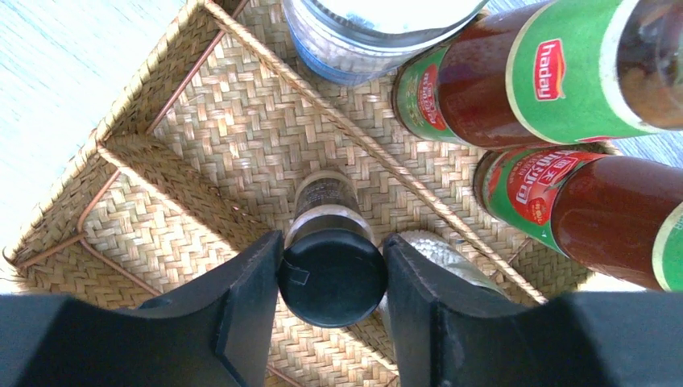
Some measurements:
How far is the red-labelled bottle @ (594, 201) laterally from where the fingertips are?
(A) right: 4.3 in
(B) left: 4.3 in
A
How far must I push the gripper forward so the fingertips line up with the red-labelled bottle @ (594, 201)?
0.3 in
